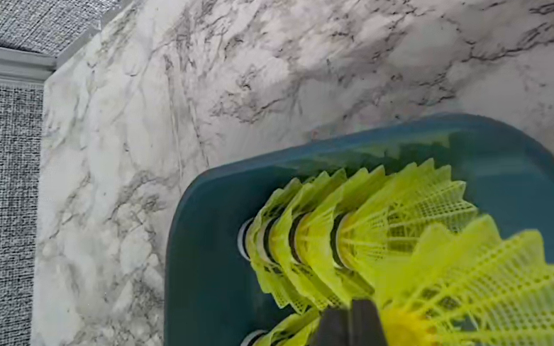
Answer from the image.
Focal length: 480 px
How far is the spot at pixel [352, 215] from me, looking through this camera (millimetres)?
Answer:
232mm
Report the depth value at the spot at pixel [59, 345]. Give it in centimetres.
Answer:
61.2cm
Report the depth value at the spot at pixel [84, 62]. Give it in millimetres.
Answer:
624mm
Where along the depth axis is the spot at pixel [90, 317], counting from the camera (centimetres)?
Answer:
55.4cm
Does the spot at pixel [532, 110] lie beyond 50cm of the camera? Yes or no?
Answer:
No
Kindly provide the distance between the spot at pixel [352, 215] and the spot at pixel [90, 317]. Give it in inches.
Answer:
16.0in
